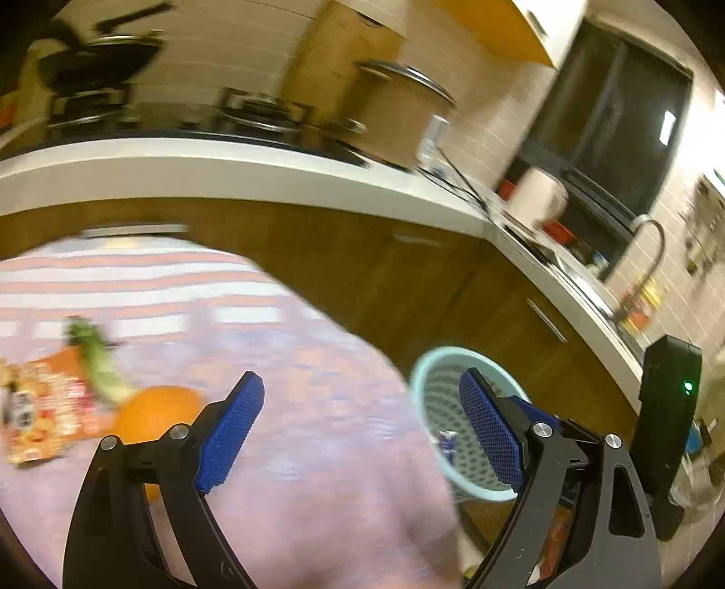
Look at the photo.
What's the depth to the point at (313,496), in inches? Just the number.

6.3

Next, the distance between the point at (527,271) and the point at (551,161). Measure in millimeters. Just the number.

826

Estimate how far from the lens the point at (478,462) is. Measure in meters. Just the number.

0.437

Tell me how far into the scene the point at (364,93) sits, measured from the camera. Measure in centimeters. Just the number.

48.1

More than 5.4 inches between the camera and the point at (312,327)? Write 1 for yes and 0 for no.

1

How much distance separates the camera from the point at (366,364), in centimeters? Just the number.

27.9

